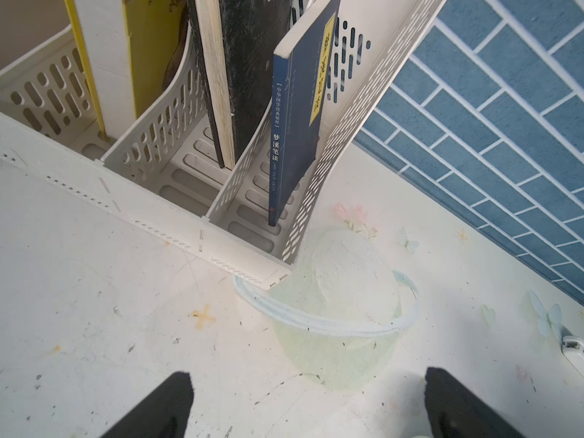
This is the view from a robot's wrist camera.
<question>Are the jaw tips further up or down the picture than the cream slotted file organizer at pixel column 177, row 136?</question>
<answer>down</answer>
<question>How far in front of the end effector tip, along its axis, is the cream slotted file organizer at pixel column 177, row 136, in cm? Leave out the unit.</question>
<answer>23.1</answer>
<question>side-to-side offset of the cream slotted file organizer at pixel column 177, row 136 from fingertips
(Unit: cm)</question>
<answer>left: 14.6</answer>
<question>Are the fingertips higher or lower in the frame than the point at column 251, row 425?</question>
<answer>higher</answer>
